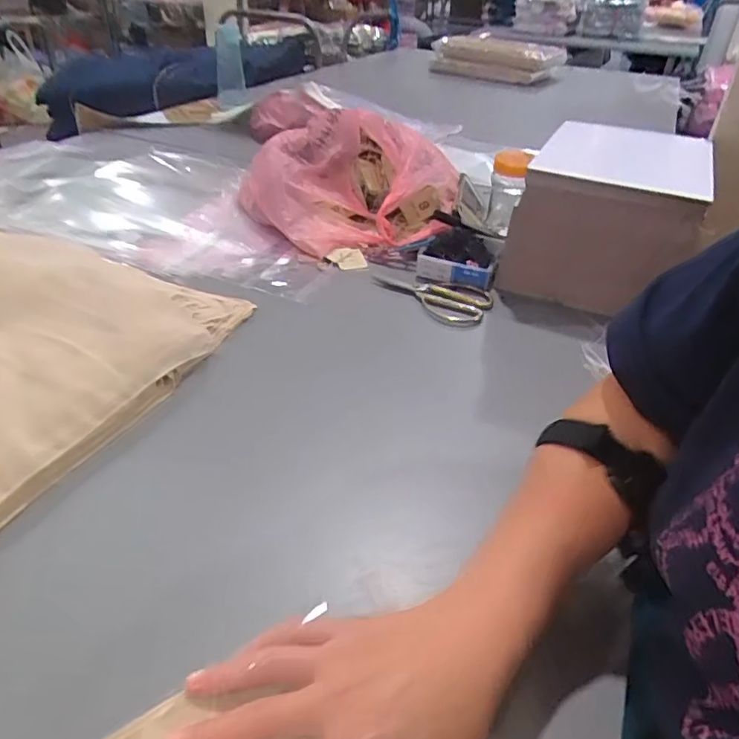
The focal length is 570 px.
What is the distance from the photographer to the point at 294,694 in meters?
0.306

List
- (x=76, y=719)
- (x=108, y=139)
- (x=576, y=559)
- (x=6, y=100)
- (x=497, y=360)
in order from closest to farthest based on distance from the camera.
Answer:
(x=576, y=559) < (x=76, y=719) < (x=497, y=360) < (x=108, y=139) < (x=6, y=100)

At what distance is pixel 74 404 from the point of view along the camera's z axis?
48.0 centimetres

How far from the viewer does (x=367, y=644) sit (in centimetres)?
32.1

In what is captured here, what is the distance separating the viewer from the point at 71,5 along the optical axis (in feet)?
7.485

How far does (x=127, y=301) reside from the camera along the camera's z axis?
0.569 metres

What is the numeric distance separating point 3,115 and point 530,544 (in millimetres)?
2667

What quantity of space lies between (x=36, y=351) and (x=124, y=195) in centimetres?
55.2

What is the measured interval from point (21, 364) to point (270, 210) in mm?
429

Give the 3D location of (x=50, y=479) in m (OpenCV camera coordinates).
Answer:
(-0.248, 0.086, 0.442)

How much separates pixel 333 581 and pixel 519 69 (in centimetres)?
185.1

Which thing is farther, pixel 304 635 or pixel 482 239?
pixel 482 239

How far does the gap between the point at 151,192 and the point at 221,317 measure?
45.5cm

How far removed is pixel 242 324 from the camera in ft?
2.133

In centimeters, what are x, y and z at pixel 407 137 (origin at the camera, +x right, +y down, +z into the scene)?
(5.9, -36.3, 89.0)

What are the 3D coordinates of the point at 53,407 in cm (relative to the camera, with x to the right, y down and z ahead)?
(-26.3, 3.1, 47.3)

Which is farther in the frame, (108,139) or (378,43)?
(378,43)

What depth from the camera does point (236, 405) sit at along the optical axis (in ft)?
1.857

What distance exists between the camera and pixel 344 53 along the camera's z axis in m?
2.166

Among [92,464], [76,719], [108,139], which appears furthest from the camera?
[108,139]

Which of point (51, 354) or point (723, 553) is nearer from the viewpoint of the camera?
point (723, 553)

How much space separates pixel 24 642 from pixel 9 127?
99.09 inches

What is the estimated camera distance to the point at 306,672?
0.315 meters
